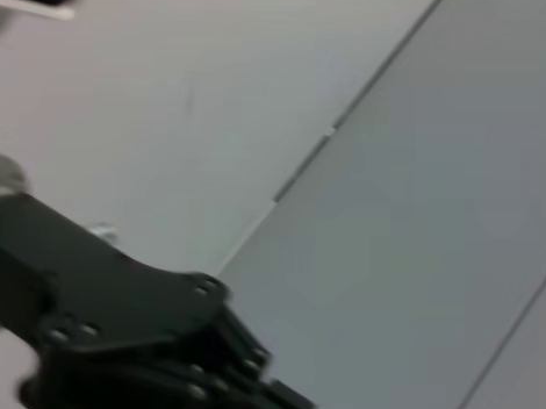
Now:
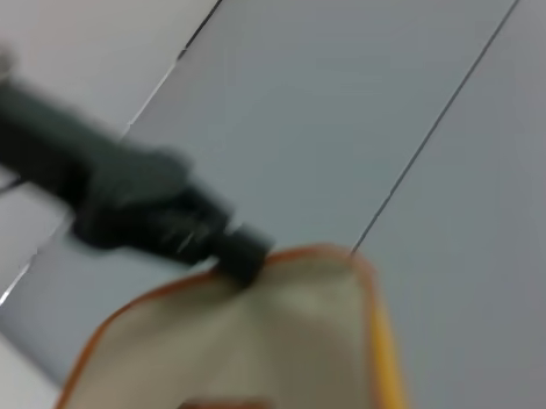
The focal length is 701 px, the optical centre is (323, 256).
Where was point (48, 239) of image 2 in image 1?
hidden
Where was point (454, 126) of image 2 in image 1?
out of view
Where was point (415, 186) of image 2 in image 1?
[517, 357]
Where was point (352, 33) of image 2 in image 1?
[446, 186]
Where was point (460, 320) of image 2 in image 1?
out of view
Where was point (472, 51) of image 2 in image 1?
out of view
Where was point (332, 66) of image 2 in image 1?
[423, 221]
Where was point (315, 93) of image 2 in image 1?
[403, 249]
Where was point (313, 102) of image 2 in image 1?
[400, 258]
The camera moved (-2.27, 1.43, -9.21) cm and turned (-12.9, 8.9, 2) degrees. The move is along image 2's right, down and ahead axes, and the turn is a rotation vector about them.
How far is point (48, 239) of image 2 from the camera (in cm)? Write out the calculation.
Match in image 1: hidden, so can't triangulate
Depth by eye ~ 89.4 cm
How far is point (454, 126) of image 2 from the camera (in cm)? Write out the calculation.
Match in image 1: out of view, so can't triangulate
Depth by eye ~ 71.0 cm
